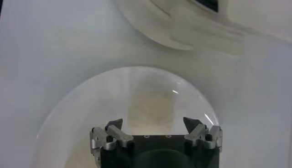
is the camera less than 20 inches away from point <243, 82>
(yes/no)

Yes

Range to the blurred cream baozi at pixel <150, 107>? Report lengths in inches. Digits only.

10.2

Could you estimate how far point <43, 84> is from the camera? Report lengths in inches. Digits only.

9.0

